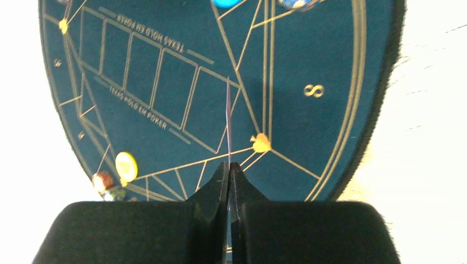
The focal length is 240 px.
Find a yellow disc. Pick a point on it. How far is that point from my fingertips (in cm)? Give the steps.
Where the fingertips would meet: pixel (231, 164), depth ≈ 14.9 cm
Yellow disc: pixel (125, 162), depth ≈ 39.6 cm
Forward = object depth - fingertip depth = 39.6 - 14.9 = 24.7 cm
Right of the fingertips ≈ -18.1 cm
Down from the fingertips ≈ 2.8 cm
Straight-line distance = sqrt(forward^2 + right^2 + down^2) = sqrt(24.7^2 + (-18.1)^2 + 2.8^2) = 30.7 cm
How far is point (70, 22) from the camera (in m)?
0.40
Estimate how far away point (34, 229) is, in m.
0.57
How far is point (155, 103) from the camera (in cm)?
33.4
